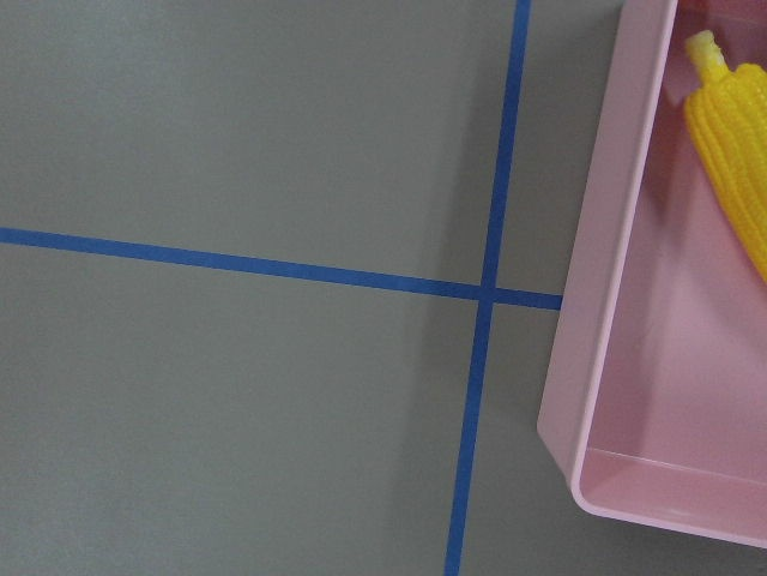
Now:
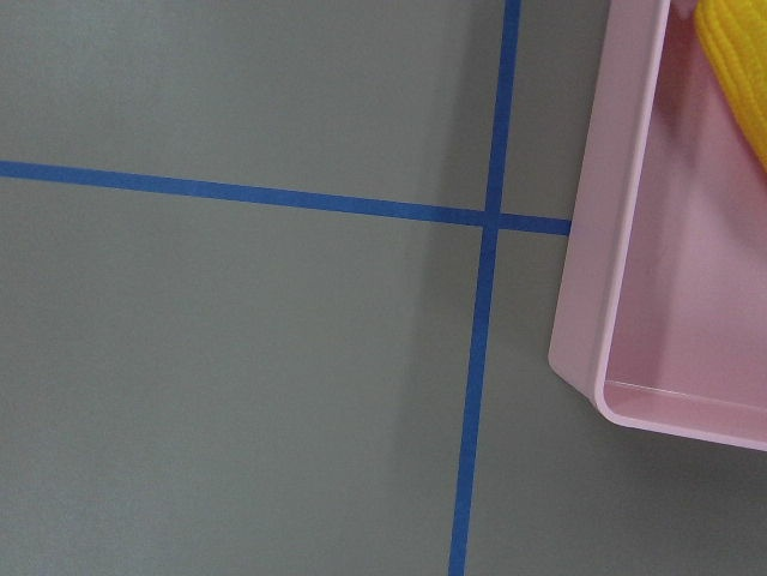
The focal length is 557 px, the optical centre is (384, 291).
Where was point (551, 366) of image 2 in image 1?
[539, 434]
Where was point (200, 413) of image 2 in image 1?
[210, 469]
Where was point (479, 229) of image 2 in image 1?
[475, 303]
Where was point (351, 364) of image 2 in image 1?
[352, 427]
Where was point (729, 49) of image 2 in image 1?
[714, 144]
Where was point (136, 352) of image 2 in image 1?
[151, 410]
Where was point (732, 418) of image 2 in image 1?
[708, 492]
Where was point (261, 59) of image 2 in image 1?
[274, 139]
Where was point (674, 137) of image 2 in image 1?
[661, 220]
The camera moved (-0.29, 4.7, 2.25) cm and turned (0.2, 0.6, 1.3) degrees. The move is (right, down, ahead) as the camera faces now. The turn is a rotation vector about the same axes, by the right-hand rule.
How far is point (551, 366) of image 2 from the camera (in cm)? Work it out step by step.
Match in image 1: (539, 434)
Lens distortion: small
With the camera's turn undone = (539, 434) rotated by (-0.2, -0.6, -1.3) degrees = (536, 432)
Parallax in y = 432 − 366 = 66 px
Pixels from centre = 432 − 291 = 141 px
Depth = (focal length × move down − pixels from centre × move ahead) ÷ parallax = (557 × 4.7 − 141 × 2.25) ÷ 66 = (2617.9 − 317.25) ÷ 66 = 2300.65 ÷ 66 = 34.9 cm
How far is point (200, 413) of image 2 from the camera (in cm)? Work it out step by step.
Match in image 1: (210, 469)
Lens distortion: small
With the camera's turn undone = (210, 469) rotated by (-0.2, -0.6, -1.3) degrees = (208, 476)
Parallax in y = 476 − 413 = 63 px
Pixels from centre = 476 − 291 = 185 px
Depth = (focal length × move down − pixels from centre × move ahead) ÷ parallax = (557 × 4.7 − 185 × 2.25) ÷ 63 = (2617.9 − 416.25) ÷ 63 = 2201.65 ÷ 63 = 34.9 cm
